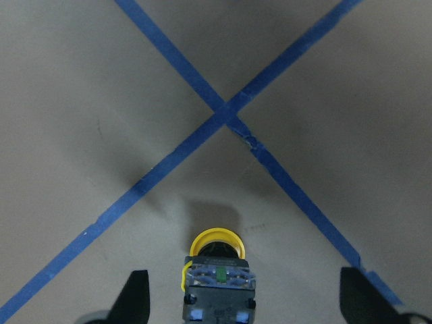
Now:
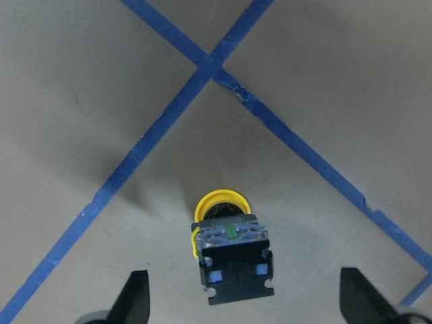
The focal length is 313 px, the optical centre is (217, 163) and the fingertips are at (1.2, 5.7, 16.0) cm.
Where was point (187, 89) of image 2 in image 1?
[201, 130]
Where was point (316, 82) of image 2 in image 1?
[324, 140]
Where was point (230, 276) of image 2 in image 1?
[210, 317]
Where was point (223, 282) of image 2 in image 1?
[202, 321]
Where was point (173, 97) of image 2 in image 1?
[187, 136]
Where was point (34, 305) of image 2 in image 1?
[24, 313]
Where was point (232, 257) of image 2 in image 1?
[216, 300]
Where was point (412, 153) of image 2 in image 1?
[412, 220]
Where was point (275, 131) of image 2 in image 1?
[279, 180]
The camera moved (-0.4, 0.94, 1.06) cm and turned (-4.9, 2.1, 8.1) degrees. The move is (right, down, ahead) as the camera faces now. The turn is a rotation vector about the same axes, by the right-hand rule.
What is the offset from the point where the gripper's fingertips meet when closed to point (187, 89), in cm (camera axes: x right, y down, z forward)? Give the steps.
In image 1: (201, 130)
Lens distortion: small
Without the rotation = (201, 130) rotated by (4.9, -2.1, -8.1) degrees = (183, 106)
Disparity in y = 106 - 89 = 17 px
Pixels from centre = 106 - 163 = -57 px
Depth = (focal length × move down - pixels from centre × move ahead) / disparity = (313 × 0.94 - (-57) × 1.06) / 17 = (294.22 - (-60.42)) / 17 = 354.64 / 17 = 20.9 cm
Right of the camera = (x - centre x) × depth / focal length = (187 - 217) × 20.9 / 313 = -2.0 cm
Down from the camera = (y - centre y) × depth / focal length = (89 - 163) × 20.9 / 313 = -4.9 cm
From the fingertips = (right, down, depth) - fingertips = (-2.0, -4.9, 20.9) - (1.2, 5.7, 16.0) = (-3.2, -10.6, 4.9) cm
Between the fingers? no
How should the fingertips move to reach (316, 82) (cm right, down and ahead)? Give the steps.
In image 1: (324, 140)
Lens distortion: small
Without the rotation = (324, 140) rotated by (4.9, -2.1, -8.1) degrees = (306, 99)
Disparity in y = 99 - 82 = 17 px
Pixels from centre = 99 - 163 = -64 px
Depth = (focal length × move down - pixels from centre × move ahead) / disparity = (313 × 0.94 - (-64) × 1.06) / 17 = (294.22 - (-67.84)) / 17 = 362.06 / 17 = 21.3 cm
Right of the camera = (x - centre x) × depth / focal length = (316 - 217) × 21.3 / 313 = 6.7 cm
Down from the camera = (y - centre y) × depth / focal length = (82 - 163) × 21.3 / 313 = -5.5 cm
From the fingertips = (right, down, depth) - fingertips = (6.7, -5.5, 21.3) - (1.2, 5.7, 16.0) = (5.5, -11.2, 5.3) cm
Between the fingers? no
